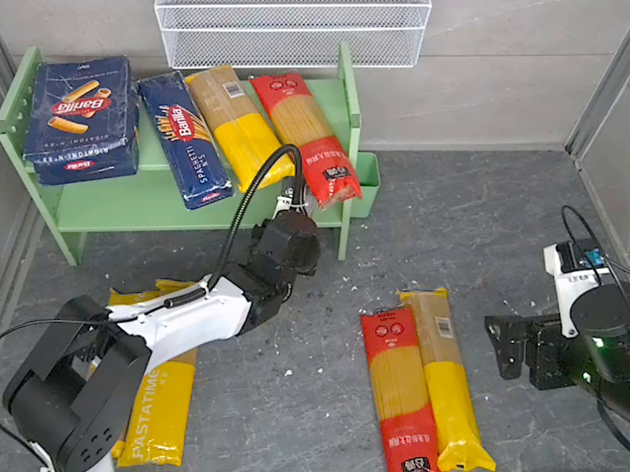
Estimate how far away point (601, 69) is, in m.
1.107
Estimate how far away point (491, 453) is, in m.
0.821
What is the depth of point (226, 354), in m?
0.935
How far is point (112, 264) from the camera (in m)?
1.054
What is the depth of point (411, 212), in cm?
111.9
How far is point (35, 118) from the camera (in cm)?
80.7
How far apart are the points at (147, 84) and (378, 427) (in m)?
0.643
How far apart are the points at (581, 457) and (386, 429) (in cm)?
29.2
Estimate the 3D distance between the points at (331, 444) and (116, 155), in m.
0.529
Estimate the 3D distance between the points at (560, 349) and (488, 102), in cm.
73.7
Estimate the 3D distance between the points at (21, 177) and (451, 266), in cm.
75.0
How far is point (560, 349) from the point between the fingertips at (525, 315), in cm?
10.4
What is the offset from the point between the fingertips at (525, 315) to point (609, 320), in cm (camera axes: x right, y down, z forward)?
-2.6, -4.1, -21.4
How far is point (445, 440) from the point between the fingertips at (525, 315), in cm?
27.3
